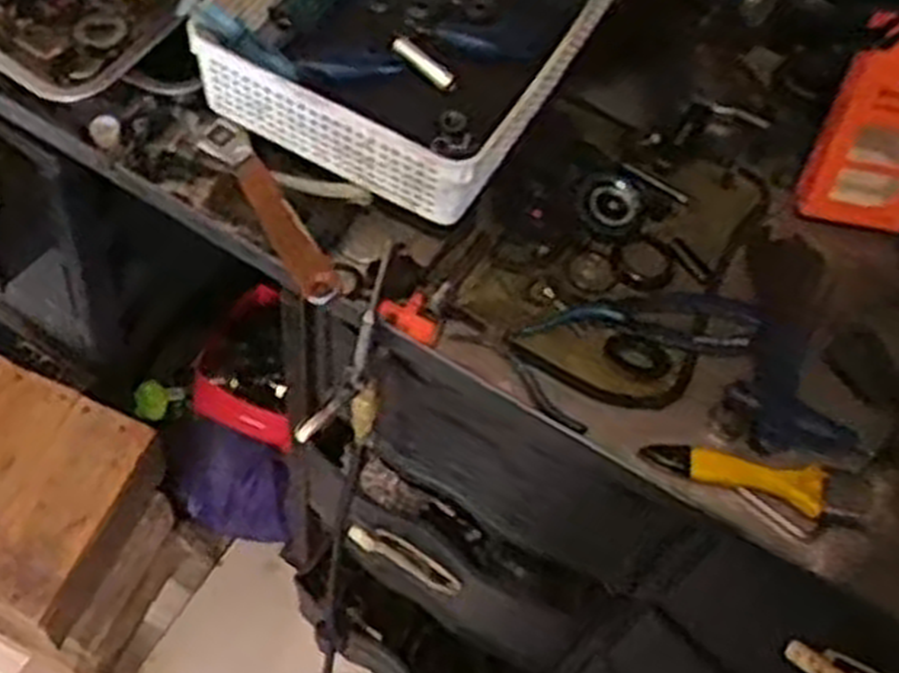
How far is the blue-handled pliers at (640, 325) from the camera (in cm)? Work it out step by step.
Edge pixels: (522, 327), (750, 346)
Physical size across the view ≈ 16.9 cm
Apparent size = sqrt((750 - 522)^2 + (346 - 327)^2) = 229 px
Focal length ≈ 1060 px
Depth = focal length * physical size / apparent size = 1060 * 16.9 / 229 = 78.2 cm
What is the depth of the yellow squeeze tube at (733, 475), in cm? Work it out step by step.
Edge pixels: (641, 448), (825, 509)
Physical size across the view ≈ 13.1 cm
Apparent size = sqrt((825 - 641)^2 + (509 - 448)^2) = 194 px
Depth = focal length * physical size / apparent size = 1060 * 13.1 / 194 = 71.6 cm
